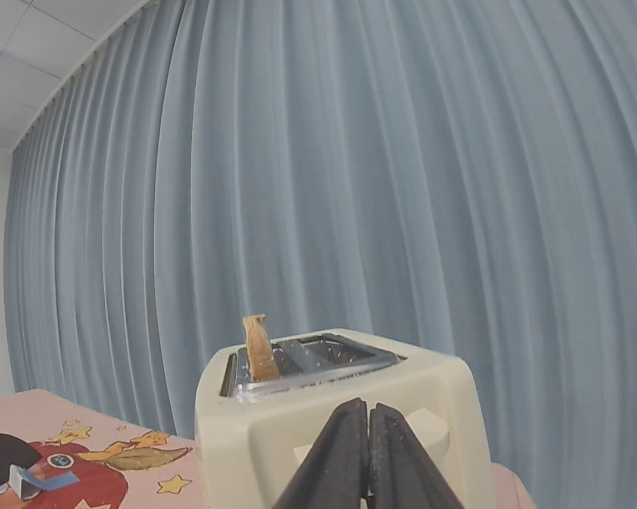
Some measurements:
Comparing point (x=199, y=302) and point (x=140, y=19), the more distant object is point (x=140, y=19).
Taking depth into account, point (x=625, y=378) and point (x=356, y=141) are 37.9 inches apart.
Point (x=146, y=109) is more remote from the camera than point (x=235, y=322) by 11.7 inches.
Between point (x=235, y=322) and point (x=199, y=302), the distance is 5.9 inches.
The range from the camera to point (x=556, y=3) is 22.8 inches.
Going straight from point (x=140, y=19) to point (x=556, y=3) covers 87.4 inches.
